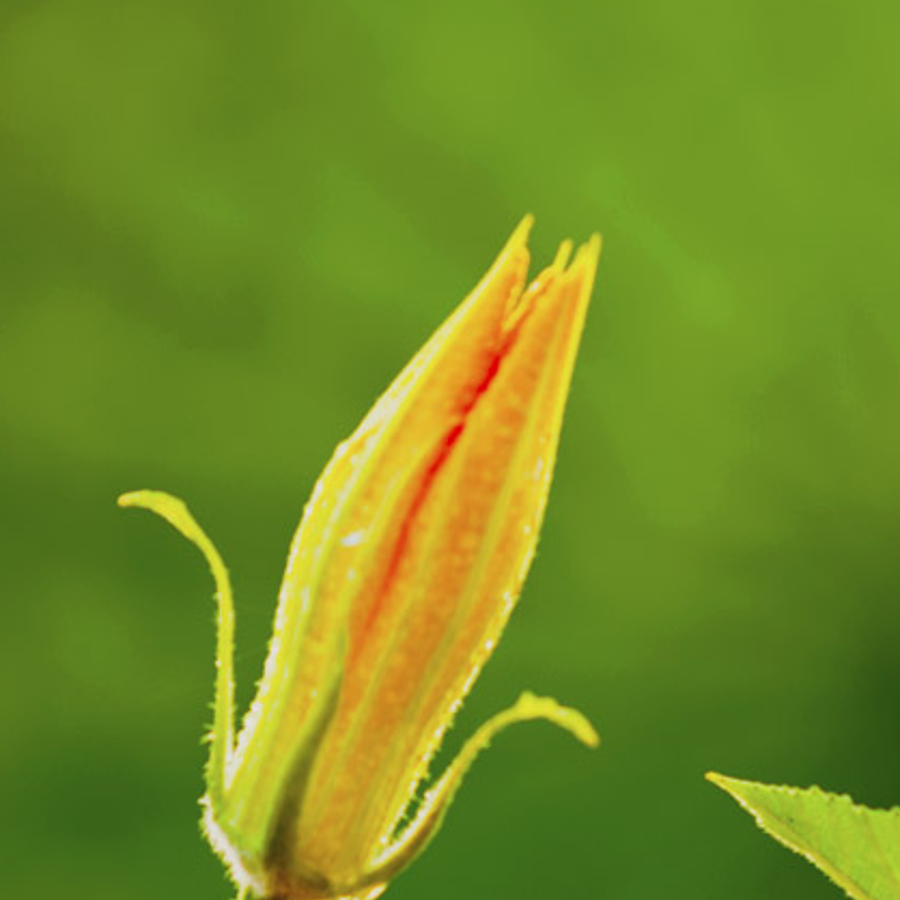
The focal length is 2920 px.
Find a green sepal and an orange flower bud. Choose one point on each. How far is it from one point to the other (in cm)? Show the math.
Green sepal: pixel (225, 625), depth: about 27.5 cm
Orange flower bud: pixel (399, 597), depth: about 27.1 cm
Offset in the image plane: about 1.7 cm
Depth offset = 27.5 - 27.1 = 0.4 cm
Total distance = sqrt(offset in the image plane^2 + depth offset^2) = sqrt(1.7^2 + 0.4^2) = 1.7 cm
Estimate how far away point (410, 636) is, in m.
0.273
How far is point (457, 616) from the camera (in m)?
0.273
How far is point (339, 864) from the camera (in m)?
0.274
